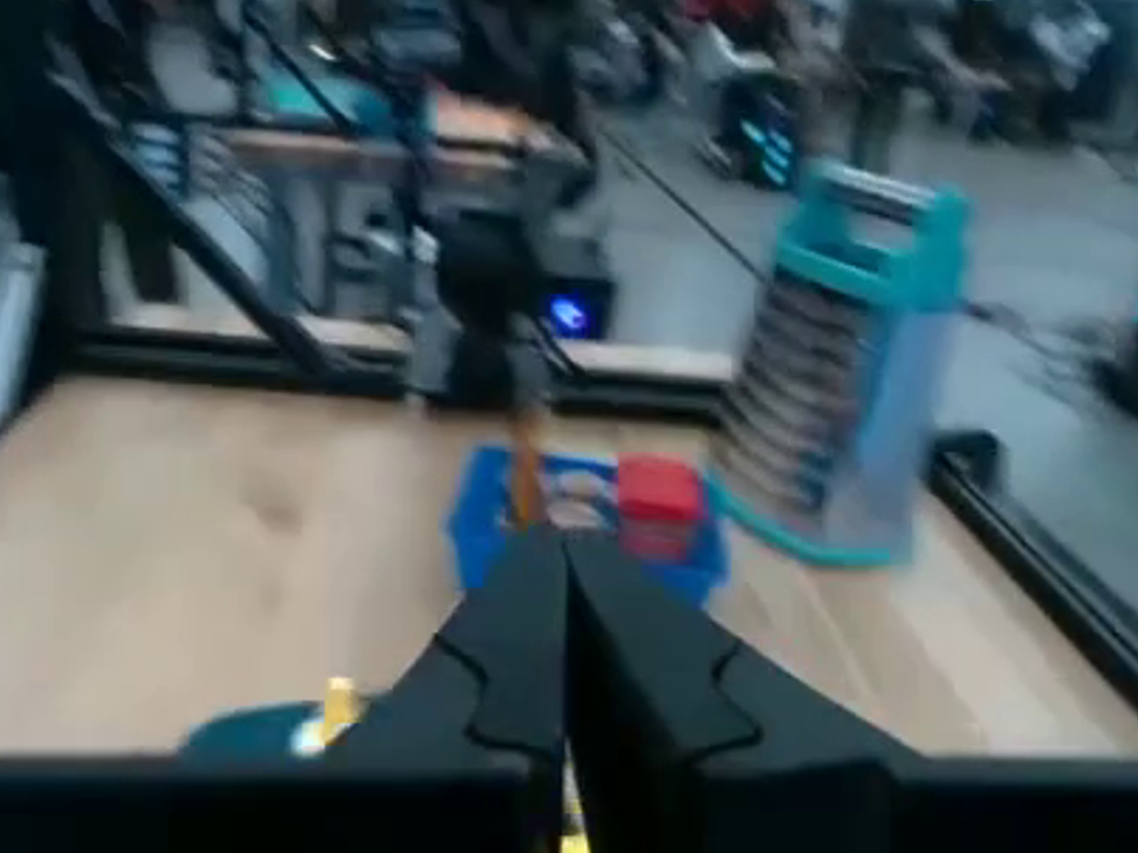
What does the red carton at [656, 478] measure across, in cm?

Maybe 4.5 centimetres.

